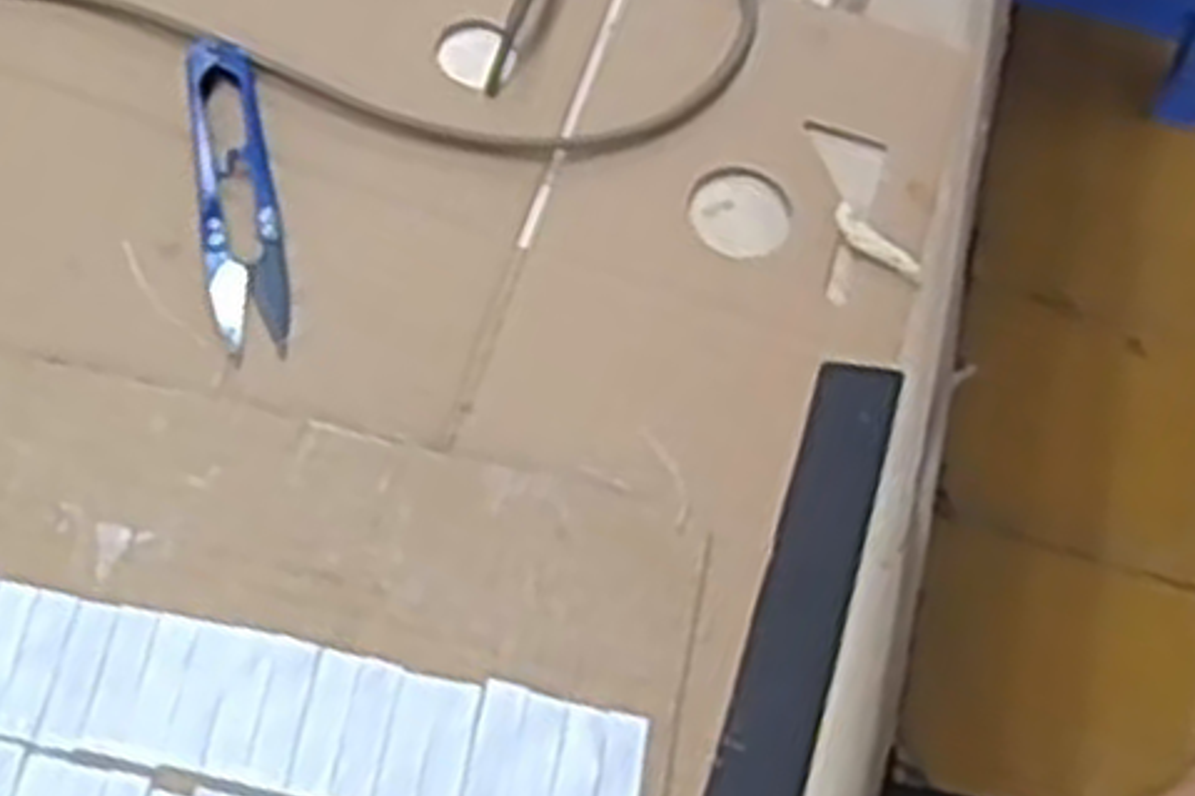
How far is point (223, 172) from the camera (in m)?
0.502
